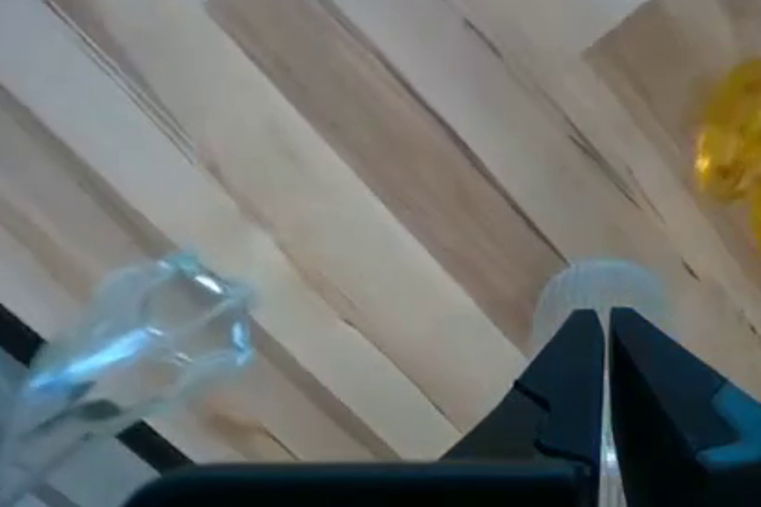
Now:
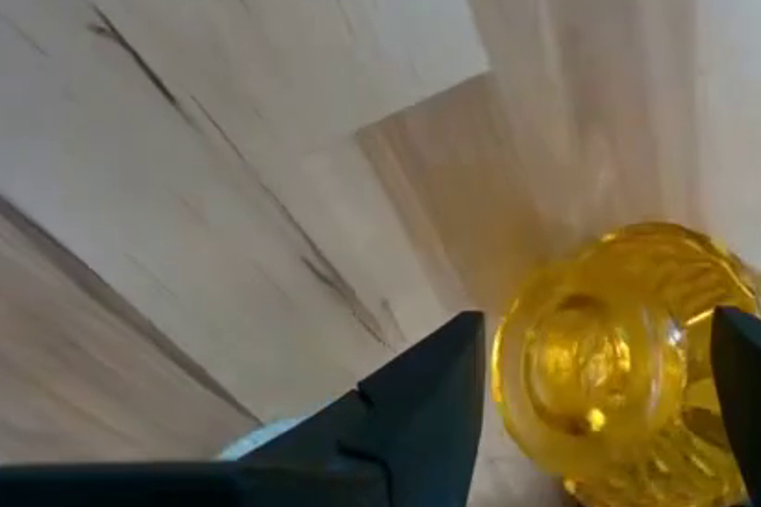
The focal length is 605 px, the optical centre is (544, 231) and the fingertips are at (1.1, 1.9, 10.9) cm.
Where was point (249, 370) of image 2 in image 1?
[557, 223]
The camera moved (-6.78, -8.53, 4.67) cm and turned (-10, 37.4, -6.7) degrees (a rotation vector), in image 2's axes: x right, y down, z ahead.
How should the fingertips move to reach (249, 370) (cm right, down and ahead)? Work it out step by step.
In image 1: (557, 223)
Lens distortion: small
Corrected for the turn = (557, 223) rotated by (10, -37.4, 6.7) degrees = (106, 71)
Parallax in y = 71 - 370 = -299 px
Pixels from centre = 71 - 231 = -160 px
Depth = (focal length * move down - pixels from centre * move ahead) / parallax = (605 * (-8.53) - (-160) * 4.67) / (-299) = (-5160.65 - (-747.2)) / (-299) = -4413.45 / (-299) = 14.8 cm
Right of the camera = (x - centre x) * depth / focal length = (249 - 544) * 14.8 / 605 = -7.2 cm
Down from the camera = (y - centre y) * depth / focal length = (370 - 231) * 14.8 / 605 = 3.4 cm
From the fingertips = (right, down, depth) - fingertips = (-7.2, 3.4, 14.8) - (1.1, 1.9, 10.9) = (-8.3, 1.5, 3.9) cm
Between the fingers? no
